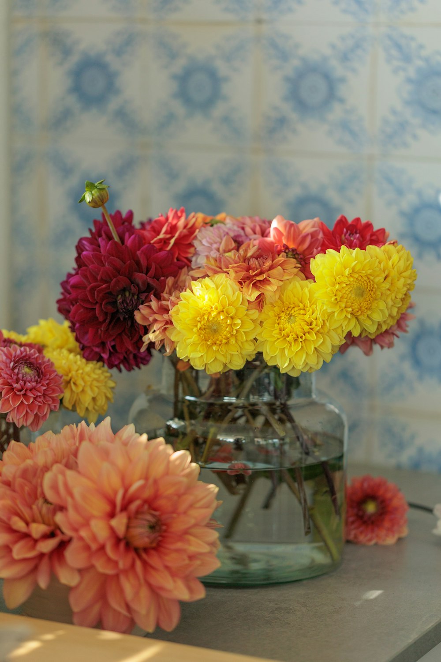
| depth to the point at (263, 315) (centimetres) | 113 |
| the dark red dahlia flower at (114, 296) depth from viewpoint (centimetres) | 117 |
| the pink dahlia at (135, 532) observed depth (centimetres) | 101 |
